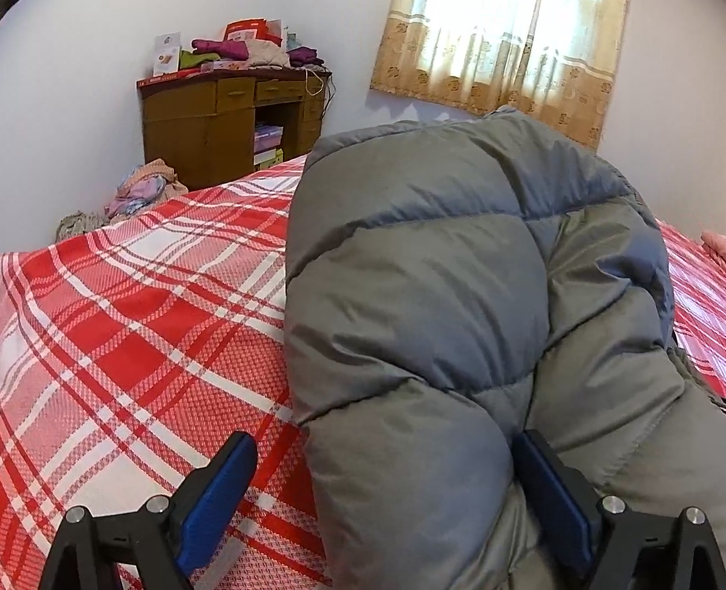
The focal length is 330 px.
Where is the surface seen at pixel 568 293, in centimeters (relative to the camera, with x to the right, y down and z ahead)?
(9.0, -0.3, 12.7)

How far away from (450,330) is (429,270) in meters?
0.020

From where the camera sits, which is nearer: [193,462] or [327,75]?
[193,462]

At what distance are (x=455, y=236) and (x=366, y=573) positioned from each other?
109 millimetres

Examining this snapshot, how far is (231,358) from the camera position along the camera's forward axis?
16.9cm

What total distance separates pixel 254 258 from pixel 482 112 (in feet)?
6.952

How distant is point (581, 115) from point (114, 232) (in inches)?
91.75

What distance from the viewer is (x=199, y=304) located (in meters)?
0.195

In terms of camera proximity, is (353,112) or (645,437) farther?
(353,112)

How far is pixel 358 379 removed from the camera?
9.0 centimetres

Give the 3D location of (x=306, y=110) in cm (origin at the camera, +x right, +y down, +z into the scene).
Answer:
(-38.4, -123.3, 196.8)

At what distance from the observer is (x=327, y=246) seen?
0.121 meters

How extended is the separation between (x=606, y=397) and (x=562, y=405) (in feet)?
0.061

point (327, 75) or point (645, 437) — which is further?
point (327, 75)

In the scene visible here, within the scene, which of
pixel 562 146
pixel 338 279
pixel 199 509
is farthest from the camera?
pixel 562 146

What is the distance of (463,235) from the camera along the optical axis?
0.115 m

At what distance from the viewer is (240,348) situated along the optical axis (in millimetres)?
174

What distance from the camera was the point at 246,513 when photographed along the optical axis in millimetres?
110

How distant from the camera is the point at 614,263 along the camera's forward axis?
12.4 centimetres

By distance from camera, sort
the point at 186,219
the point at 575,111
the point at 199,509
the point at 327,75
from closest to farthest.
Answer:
the point at 199,509 → the point at 186,219 → the point at 575,111 → the point at 327,75

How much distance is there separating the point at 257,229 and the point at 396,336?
0.216 metres

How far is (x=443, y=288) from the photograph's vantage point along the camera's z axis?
0.330 ft

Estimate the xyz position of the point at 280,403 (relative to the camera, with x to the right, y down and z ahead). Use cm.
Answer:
(-4.1, 5.2, 15.3)
